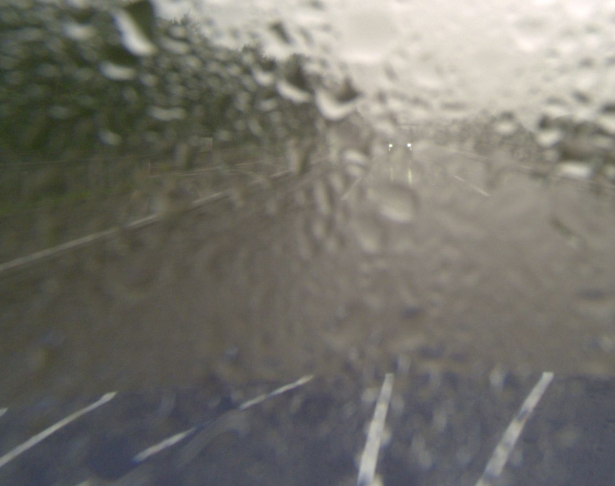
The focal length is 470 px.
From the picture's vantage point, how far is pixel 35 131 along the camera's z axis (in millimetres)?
44891

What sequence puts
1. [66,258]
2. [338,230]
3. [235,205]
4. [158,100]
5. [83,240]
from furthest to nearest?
[158,100]
[235,205]
[83,240]
[66,258]
[338,230]

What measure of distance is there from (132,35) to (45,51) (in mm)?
13209

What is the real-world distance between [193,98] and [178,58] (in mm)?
5545

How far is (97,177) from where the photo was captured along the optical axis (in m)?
15.6

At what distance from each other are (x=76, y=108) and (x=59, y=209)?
109 feet

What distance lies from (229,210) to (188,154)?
26831mm

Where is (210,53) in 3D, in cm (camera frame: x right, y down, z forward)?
(-1257, -2473, 6050)

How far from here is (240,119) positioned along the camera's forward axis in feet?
185

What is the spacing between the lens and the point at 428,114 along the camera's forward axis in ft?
8.67

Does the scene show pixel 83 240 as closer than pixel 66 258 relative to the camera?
No

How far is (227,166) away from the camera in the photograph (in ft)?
97.2

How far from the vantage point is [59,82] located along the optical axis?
42133 millimetres

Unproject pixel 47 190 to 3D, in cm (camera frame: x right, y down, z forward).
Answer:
(-661, -152, 1358)

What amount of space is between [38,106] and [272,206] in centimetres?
4150

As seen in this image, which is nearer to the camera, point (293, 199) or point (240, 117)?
point (293, 199)

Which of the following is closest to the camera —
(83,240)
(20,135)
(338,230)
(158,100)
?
(338,230)

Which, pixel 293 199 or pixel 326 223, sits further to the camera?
pixel 293 199

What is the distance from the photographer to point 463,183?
14745 mm

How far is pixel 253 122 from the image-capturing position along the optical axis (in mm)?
61287

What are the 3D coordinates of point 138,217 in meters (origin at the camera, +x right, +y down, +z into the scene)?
(-3.67, -0.68, 11.47)

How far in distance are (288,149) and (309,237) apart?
50.4 m

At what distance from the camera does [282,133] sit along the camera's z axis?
229 feet
